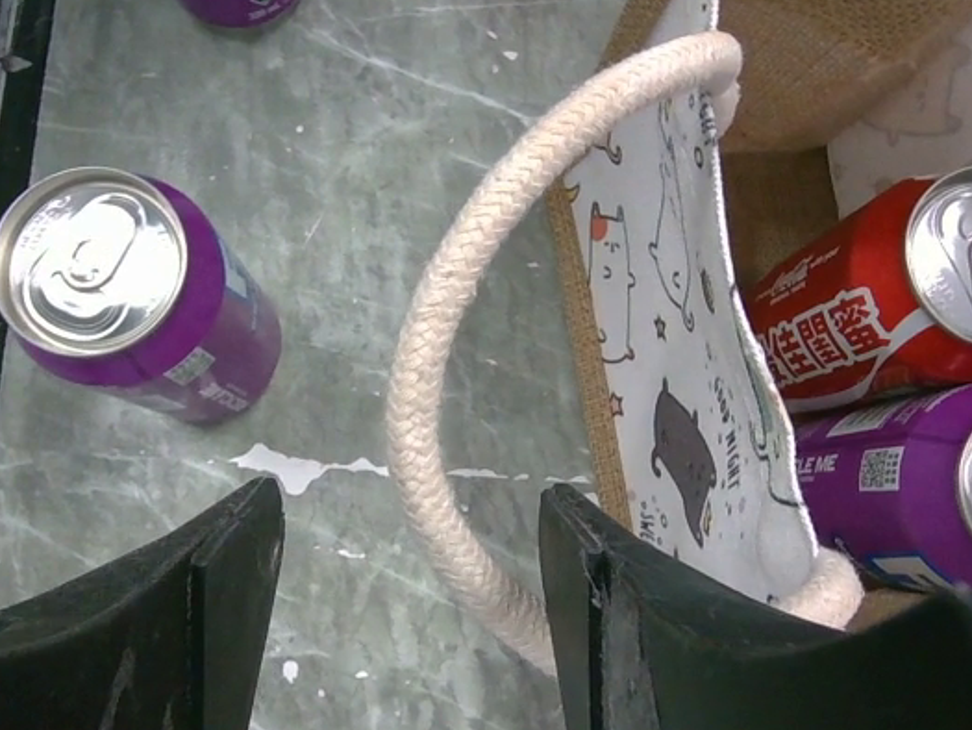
[request] The purple can at column 924, row 478, relative to the gripper: left side or right side?
[reply] right
[request] The red can at column 869, row 295: nearer than 70mm to the end effector's fingertips?
[reply] no
[request] How far forward along the gripper's pointing direction does the purple can at column 924, row 478 sit relative to the gripper's fingertips (millimetres)? Digits only.
[reply] 32
